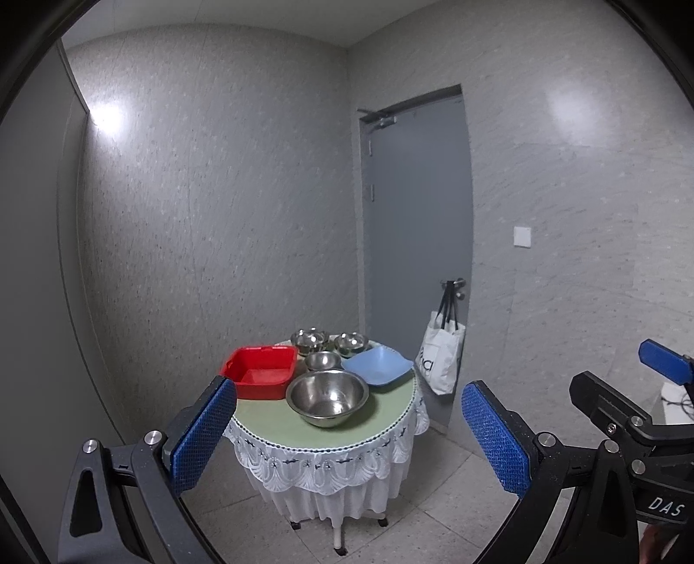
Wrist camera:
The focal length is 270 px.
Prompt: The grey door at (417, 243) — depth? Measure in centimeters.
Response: about 170.4 centimeters

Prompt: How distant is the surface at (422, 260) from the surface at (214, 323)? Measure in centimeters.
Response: about 141.0 centimeters

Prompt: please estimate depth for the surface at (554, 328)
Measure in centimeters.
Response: about 100.7 centimeters

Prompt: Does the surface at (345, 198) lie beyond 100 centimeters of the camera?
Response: yes

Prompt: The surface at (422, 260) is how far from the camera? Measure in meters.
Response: about 1.700 meters

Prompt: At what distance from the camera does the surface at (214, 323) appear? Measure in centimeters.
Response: about 158.9 centimeters

